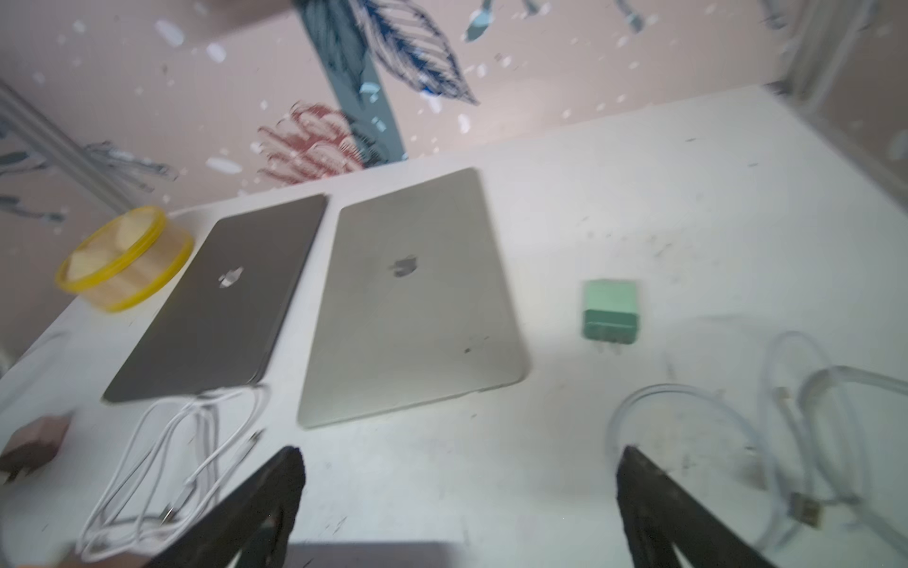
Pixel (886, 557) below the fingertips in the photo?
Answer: Yes.
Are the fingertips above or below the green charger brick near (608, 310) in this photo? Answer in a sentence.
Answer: The fingertips appear below the green charger brick near (608, 310) in the photo.
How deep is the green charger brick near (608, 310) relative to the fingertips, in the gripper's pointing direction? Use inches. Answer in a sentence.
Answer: Counting only the direction the gripper points, the green charger brick near (608, 310) is ahead of the jaw tips by 6.6 in.
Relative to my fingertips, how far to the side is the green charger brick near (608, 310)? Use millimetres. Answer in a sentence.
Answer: Lining my fingers up with the green charger brick near (608, 310) takes a sideways move of 128 mm to the right.
